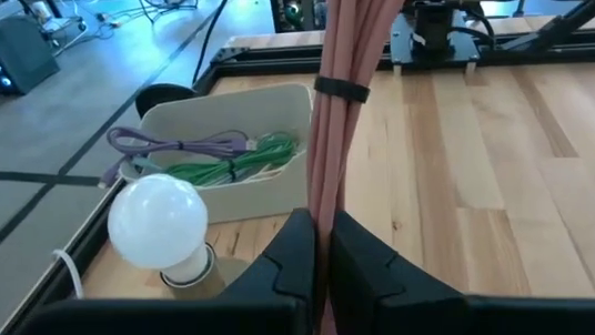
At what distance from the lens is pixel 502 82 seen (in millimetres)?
505

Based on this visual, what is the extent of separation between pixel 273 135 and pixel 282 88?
0.06 m

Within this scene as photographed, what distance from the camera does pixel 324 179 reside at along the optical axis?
0.09m

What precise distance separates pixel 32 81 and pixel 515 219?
348.6 cm

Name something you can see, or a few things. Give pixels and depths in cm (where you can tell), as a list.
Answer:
- pink USB cable (340, 84)
- white bin (262, 190): 34.1 cm
- bulb (158, 220): 20.2 cm

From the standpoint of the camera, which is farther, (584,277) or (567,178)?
(567,178)

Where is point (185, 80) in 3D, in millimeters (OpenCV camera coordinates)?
(-798, -623, 2538)

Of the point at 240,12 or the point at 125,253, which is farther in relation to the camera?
the point at 240,12

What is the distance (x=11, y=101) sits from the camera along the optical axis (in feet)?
8.80

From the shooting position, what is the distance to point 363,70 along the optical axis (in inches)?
3.46

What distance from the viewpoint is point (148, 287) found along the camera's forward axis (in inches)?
12.92

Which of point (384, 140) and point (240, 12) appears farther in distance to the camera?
point (240, 12)

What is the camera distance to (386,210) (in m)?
0.36

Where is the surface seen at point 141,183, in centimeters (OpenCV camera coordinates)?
(-9.2, 0.9, 20.9)

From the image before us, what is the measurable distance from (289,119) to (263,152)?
0.05 meters

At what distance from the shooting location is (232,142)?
420mm

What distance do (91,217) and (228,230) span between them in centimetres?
15.6

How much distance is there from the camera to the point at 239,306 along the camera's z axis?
35mm
